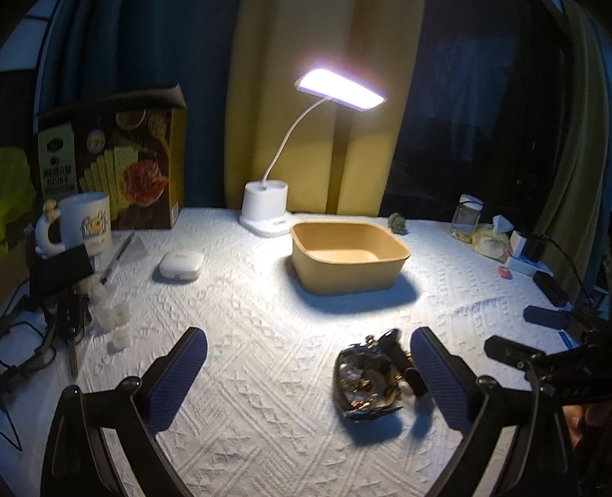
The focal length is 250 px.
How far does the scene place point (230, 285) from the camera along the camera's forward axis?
0.993 feet

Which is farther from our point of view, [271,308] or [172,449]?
[271,308]

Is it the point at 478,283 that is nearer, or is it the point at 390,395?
the point at 390,395

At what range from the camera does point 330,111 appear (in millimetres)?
451

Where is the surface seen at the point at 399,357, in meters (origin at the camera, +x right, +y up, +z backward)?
(0.085, -0.098, -0.199)

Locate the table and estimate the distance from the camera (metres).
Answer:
[270,407], 0.172 metres

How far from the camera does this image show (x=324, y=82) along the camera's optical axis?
0.835 feet

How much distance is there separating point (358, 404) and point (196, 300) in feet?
0.678

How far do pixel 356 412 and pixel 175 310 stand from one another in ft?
0.698

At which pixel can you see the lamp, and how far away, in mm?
[266,209], 452 mm

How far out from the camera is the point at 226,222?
18.09 inches

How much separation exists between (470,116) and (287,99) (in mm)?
565

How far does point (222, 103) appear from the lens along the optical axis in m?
0.431

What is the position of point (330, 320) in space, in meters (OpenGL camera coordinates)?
(0.028, -0.083, -0.277)

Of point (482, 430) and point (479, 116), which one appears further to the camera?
point (479, 116)

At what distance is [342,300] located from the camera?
31.2cm

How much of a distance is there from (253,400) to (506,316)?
1.335 ft

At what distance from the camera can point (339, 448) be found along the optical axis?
0.147 meters

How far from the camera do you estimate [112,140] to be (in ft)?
0.931
